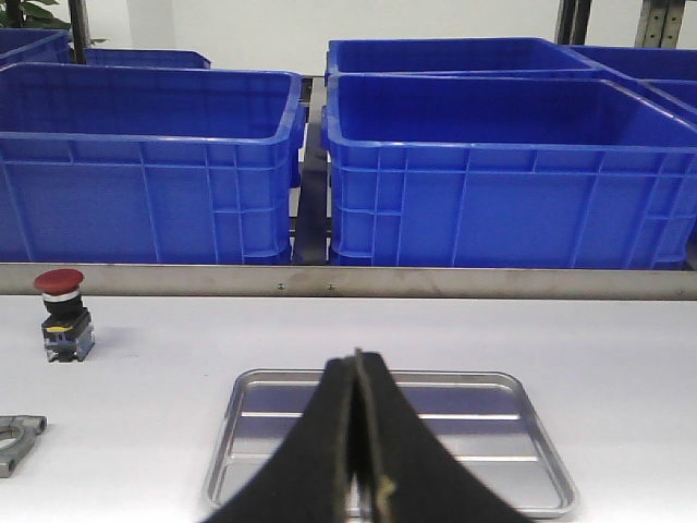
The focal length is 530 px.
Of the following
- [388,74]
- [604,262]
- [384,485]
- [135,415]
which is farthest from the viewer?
[388,74]

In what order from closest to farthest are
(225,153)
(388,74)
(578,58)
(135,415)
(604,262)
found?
(135,415)
(225,153)
(604,262)
(388,74)
(578,58)

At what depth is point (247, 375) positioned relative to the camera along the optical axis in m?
0.454

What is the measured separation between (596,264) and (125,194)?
0.522 meters

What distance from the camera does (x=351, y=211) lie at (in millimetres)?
583

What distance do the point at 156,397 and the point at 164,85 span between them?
53.2 cm

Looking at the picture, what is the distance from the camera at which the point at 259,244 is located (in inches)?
23.56

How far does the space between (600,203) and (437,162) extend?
183mm

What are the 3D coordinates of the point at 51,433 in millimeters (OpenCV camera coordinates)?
(-215, 135, 396)

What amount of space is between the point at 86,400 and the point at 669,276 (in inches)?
23.79

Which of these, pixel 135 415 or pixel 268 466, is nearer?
pixel 268 466

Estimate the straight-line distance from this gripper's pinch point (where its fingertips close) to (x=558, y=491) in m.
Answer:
0.300

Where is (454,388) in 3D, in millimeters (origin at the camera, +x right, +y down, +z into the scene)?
(92, 117, 454)

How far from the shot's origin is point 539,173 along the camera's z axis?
0.553 metres

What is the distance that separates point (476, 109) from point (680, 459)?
1.878 feet

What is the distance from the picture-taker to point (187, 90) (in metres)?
0.812

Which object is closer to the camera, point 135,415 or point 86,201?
point 135,415

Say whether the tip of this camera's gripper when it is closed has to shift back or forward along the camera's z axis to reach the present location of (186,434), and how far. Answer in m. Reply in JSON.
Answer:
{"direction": "forward", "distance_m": 0.282}

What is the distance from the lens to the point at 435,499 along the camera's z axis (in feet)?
0.214

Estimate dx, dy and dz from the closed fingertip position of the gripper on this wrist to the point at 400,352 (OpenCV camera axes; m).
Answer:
(0.049, 0.066, 0.389)

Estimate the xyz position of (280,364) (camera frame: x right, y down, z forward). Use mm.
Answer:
(-59, 104, 485)

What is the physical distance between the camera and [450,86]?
81.3 centimetres

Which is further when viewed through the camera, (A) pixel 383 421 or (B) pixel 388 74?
(B) pixel 388 74

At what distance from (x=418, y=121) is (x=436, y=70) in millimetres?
335

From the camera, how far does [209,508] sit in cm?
33.4

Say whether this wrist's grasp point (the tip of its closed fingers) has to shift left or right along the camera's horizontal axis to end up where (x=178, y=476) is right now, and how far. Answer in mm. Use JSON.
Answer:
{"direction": "left", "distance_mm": 114}

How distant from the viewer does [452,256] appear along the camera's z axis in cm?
60.8
